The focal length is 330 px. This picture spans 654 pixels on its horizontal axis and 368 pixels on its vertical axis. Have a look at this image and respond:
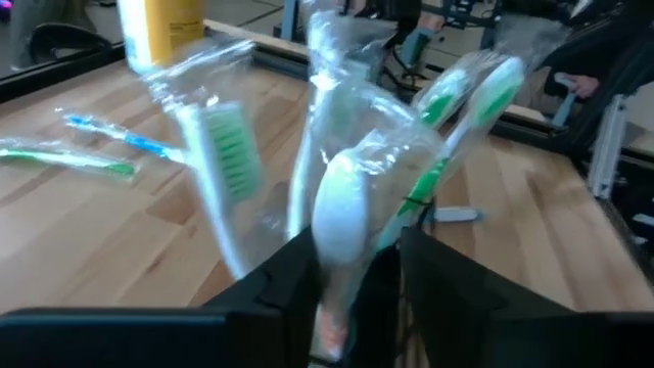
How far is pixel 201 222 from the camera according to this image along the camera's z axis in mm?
293

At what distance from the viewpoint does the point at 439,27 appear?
1427mm

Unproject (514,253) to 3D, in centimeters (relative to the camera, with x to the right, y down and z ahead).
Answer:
(19.1, 6.8, 33.8)

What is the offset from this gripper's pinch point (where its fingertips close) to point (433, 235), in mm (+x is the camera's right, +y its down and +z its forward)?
(96, 31, 227)

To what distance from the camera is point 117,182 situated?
0.31 meters

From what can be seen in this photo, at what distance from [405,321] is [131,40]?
499 millimetres

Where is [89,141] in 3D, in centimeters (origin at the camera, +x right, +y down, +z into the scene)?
(-25.6, -4.8, 35.0)

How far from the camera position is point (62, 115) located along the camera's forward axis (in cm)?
37.8

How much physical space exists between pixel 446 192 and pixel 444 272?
34.7 centimetres

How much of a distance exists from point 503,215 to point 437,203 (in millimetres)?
80

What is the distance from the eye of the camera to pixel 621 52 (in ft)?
1.49

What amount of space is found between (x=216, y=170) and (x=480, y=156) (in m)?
0.48

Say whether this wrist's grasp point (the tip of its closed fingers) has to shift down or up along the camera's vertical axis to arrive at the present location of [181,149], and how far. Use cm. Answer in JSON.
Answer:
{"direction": "up", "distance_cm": 6.0}

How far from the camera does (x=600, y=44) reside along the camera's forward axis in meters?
0.46

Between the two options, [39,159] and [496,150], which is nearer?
[39,159]

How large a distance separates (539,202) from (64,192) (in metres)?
0.52

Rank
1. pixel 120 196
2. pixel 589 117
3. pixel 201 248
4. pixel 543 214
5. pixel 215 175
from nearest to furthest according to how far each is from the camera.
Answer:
pixel 215 175 < pixel 201 248 < pixel 120 196 < pixel 543 214 < pixel 589 117

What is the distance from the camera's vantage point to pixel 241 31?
71.6 cm

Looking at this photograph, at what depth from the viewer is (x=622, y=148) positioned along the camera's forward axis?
1.837 ft

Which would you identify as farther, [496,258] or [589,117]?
[589,117]

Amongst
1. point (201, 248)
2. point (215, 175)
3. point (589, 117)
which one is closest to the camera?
point (215, 175)

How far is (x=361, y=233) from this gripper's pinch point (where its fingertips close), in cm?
2.2

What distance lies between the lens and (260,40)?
0.70m

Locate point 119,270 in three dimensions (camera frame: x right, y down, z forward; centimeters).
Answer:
(-15.6, 6.2, 24.3)

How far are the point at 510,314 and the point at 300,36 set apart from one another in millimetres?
1813

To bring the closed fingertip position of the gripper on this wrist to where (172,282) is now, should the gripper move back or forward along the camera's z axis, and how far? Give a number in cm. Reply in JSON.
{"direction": "forward", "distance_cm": 13.4}

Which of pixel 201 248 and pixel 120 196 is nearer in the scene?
pixel 201 248
